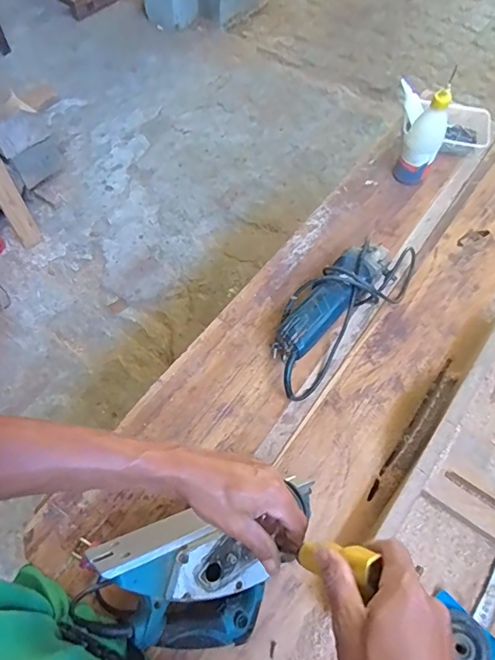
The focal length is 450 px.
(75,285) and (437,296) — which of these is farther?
(75,285)

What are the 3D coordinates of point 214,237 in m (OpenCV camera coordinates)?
(-0.136, -0.366, 1.809)

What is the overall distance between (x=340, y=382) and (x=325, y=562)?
1.365 ft

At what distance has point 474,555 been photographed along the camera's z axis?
1.992 feet

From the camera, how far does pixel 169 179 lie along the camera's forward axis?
1.92 meters

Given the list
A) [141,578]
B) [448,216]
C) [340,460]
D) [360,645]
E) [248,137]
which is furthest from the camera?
[248,137]

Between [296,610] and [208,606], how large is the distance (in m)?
0.13

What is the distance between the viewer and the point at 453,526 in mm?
628

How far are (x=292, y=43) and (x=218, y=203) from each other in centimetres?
111.0

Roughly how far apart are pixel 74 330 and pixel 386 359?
1.22 meters

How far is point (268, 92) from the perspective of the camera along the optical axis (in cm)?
216.5

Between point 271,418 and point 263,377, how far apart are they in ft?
0.23

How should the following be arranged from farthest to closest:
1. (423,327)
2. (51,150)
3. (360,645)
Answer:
(51,150), (423,327), (360,645)

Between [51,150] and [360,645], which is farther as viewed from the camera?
[51,150]

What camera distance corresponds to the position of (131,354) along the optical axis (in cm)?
160.9

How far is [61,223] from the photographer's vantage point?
1.80 meters

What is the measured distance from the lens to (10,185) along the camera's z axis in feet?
5.36

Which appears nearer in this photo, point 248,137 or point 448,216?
point 448,216

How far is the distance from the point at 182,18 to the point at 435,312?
7.549 ft

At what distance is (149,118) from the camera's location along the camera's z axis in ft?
6.88

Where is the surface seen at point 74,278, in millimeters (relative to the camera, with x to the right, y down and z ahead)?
(-664, -196, 1709)

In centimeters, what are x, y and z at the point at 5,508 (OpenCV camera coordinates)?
(-72.6, 53.7, 129.2)

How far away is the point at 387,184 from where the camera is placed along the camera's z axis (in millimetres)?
939
